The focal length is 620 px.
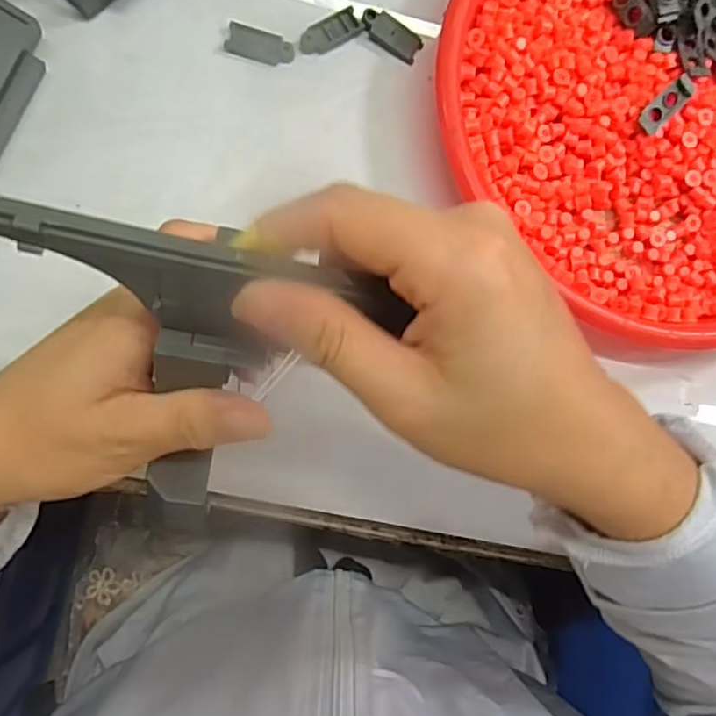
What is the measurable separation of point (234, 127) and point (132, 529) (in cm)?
28.5

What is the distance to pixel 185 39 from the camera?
33.4 centimetres

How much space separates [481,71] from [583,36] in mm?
63

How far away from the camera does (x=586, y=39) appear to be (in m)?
0.34

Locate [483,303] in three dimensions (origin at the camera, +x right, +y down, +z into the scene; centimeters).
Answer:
(3.0, -1.3, 15.0)

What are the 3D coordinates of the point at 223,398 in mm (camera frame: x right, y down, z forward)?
(-41, 13, 188)

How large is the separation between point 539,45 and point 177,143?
196 millimetres

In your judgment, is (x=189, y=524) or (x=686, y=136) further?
(x=189, y=524)

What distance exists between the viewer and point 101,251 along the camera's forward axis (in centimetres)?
16.7

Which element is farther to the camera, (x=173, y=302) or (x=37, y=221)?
(x=173, y=302)

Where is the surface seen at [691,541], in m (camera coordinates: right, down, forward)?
(0.106, 0.059, 0.197)

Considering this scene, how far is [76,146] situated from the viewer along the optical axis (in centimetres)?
31.9

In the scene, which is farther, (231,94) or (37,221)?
(231,94)

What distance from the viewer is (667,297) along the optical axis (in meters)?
0.34

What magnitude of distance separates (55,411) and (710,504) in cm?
20.9

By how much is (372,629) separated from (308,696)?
0.05 m

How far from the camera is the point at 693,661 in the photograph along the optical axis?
246 millimetres

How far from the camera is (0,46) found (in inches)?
11.59

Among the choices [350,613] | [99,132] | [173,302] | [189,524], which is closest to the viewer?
[173,302]

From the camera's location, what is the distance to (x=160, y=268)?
17.3 cm

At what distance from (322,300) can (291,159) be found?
189 mm

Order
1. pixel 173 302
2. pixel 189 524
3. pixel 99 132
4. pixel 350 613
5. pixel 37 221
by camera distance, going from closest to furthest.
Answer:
pixel 37 221 < pixel 173 302 < pixel 350 613 < pixel 99 132 < pixel 189 524

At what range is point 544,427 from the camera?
0.17m
